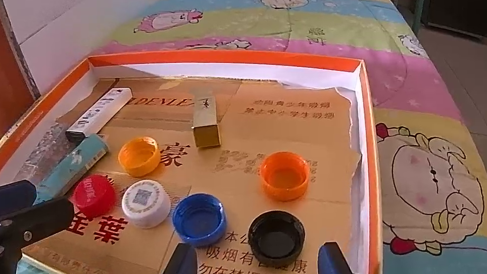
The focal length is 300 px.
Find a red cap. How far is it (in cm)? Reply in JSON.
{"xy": [93, 197], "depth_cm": 18.1}
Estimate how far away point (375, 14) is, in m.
0.440
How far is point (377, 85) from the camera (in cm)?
28.1
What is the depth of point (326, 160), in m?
0.206
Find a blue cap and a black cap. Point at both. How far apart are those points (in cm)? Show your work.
Blue cap: pixel (198, 217), depth ≈ 17.3 cm
Black cap: pixel (275, 233), depth ≈ 17.0 cm
Offset in the image plane ≈ 4.5 cm
Depth offset = 17.3 - 17.0 = 0.3 cm
Total distance = √(offset in the image plane² + depth offset²) = √(4.5² + 0.3²) = 4.5 cm
